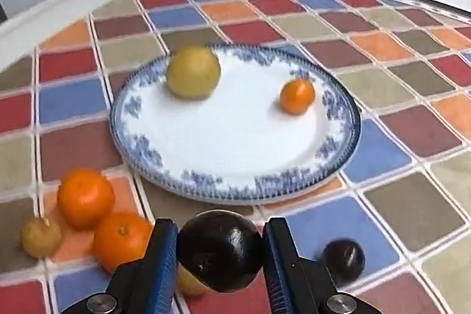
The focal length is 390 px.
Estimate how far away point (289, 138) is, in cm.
32.9
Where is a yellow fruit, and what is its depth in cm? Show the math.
Pixel: (194, 69)
Edges: (165, 72), (220, 72)
Span in pixels = 220 − 165 = 55 px
True span ≈ 4.9 cm
Distance = focal length × true span ÷ span in pixels = 390 × 4.9 ÷ 55 = 34.7 cm
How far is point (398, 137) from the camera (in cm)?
33.7
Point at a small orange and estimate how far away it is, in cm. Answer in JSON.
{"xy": [84, 193], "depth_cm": 24.0}
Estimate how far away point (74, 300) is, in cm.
21.2
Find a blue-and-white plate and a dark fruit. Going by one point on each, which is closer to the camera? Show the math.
Blue-and-white plate: at (230, 147), depth ≈ 32.0 cm
Dark fruit: at (219, 244), depth ≈ 11.4 cm
Compare the depths: 11.4 < 32.0
Answer: dark fruit
